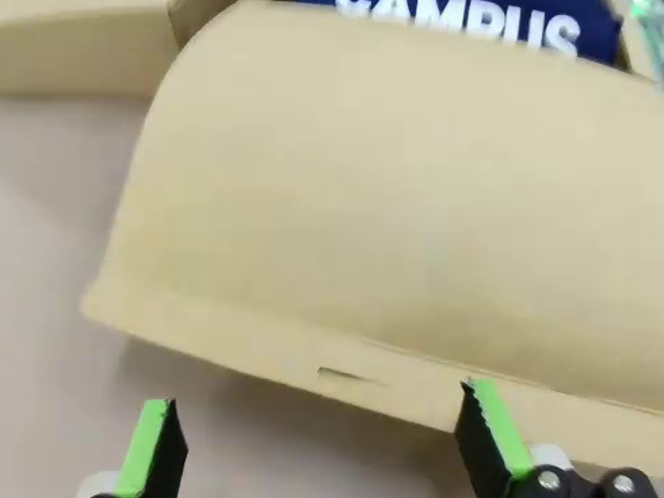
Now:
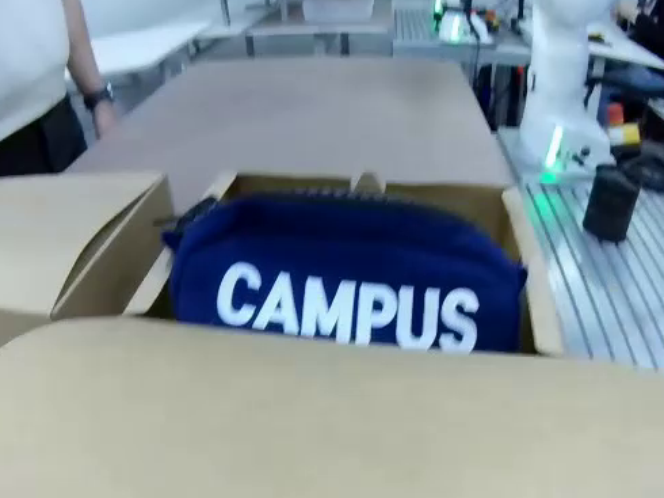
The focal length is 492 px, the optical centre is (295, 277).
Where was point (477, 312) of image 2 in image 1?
[578, 39]
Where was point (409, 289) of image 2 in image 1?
[516, 10]
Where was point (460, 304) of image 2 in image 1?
[562, 29]
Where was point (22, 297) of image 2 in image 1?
[133, 0]
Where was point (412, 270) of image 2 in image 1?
out of view
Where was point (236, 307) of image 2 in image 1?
out of view
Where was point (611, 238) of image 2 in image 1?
out of view
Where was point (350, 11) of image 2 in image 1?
out of view
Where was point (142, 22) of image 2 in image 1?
out of view
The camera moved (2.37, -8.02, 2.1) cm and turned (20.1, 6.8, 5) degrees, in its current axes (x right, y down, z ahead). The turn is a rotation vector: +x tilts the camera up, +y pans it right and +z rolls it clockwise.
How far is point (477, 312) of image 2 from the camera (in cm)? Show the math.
In image 1: (578, 39)
Lens distortion: too large to triangulate
Depth by eye: about 26.4 cm
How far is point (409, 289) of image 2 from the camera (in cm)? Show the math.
In image 1: (516, 10)
Lens distortion: too large to triangulate
Depth by eye: about 27.6 cm
